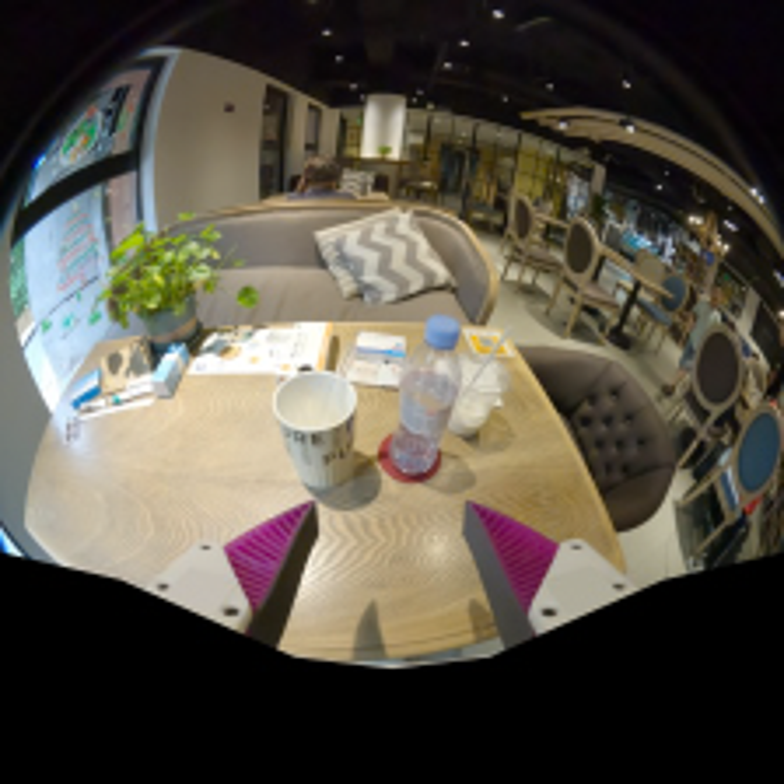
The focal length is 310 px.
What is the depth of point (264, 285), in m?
1.23
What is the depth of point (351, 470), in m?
0.39
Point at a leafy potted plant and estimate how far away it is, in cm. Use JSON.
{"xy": [155, 278], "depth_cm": 39.5}
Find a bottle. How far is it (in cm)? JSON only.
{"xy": [432, 372], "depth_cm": 26.7}
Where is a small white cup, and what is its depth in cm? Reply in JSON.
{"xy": [313, 411], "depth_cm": 36.1}
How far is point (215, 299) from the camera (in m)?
1.14
